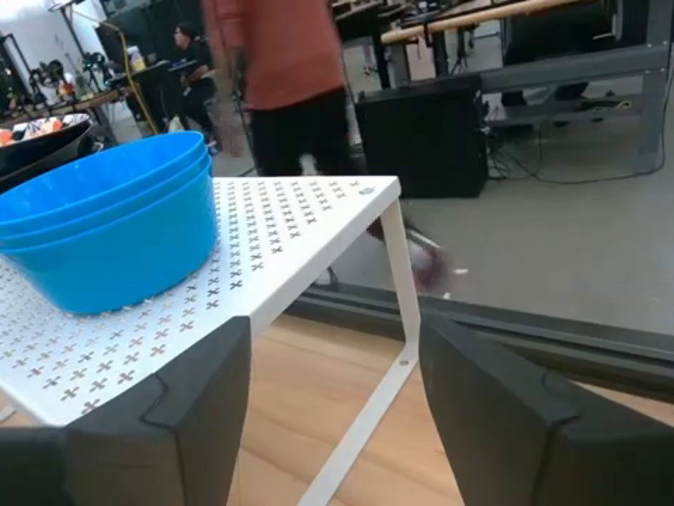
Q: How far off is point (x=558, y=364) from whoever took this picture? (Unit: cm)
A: It's about 31 cm away.
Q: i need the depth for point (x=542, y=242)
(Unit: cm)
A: About 212 cm from the camera.
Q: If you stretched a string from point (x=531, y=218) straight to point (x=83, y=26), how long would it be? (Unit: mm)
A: 4816 mm or so.
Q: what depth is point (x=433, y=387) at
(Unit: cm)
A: It's roughly 10 cm from the lens.
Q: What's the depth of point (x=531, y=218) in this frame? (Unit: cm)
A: I'd say 231 cm.
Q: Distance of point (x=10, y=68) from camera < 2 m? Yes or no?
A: No.
